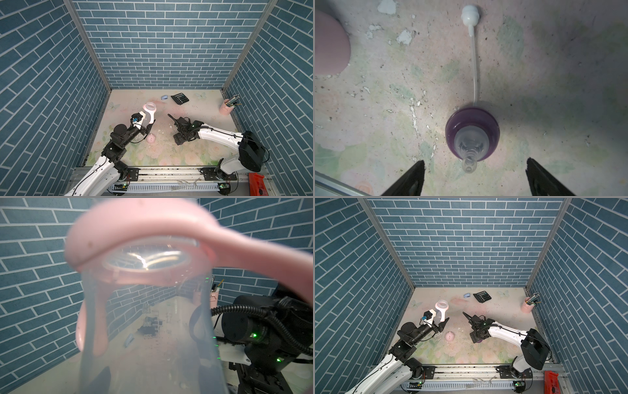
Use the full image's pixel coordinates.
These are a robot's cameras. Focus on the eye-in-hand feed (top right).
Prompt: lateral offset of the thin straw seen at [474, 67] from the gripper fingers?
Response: right 0.1 cm

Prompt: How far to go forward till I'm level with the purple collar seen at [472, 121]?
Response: roughly 3.7 cm

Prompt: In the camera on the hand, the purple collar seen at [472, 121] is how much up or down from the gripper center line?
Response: up 1.6 cm

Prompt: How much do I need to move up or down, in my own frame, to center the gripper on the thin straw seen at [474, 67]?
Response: up 6.2 cm

